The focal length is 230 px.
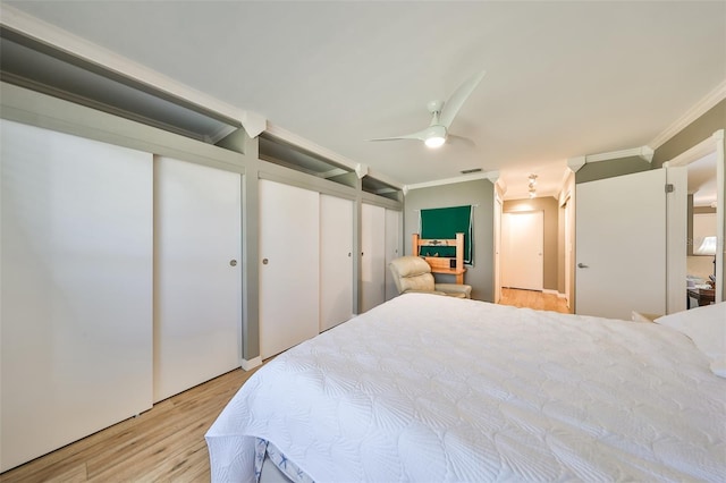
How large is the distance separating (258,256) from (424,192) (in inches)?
125

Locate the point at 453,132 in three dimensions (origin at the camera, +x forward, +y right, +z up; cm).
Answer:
(236, 92, 112)

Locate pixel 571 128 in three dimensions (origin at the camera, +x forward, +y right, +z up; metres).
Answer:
(2.24, 2.03, 1.10)

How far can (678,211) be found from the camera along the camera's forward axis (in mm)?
2217

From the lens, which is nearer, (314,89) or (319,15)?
(319,15)

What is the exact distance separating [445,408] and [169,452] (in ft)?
5.29

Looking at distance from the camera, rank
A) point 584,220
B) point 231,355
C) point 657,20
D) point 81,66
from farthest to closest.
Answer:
point 584,220 > point 231,355 > point 81,66 > point 657,20

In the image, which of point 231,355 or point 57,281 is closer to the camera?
point 57,281

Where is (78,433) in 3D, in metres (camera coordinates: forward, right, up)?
(1.38, -1.70, -1.15)

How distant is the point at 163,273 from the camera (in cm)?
171

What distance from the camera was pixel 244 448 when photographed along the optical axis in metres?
1.00

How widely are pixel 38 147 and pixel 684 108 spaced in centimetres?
452

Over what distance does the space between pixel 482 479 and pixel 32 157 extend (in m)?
2.42

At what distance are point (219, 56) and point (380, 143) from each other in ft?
5.31

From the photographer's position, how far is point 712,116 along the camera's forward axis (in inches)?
70.4

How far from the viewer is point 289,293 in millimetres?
2512

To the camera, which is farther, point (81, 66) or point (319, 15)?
point (81, 66)

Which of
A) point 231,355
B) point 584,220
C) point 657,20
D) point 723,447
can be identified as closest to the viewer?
point 723,447

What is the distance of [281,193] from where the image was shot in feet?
7.94

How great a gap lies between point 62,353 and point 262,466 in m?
1.36

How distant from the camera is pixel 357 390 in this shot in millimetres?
849

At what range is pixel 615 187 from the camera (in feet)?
8.45

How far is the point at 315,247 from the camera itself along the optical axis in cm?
279
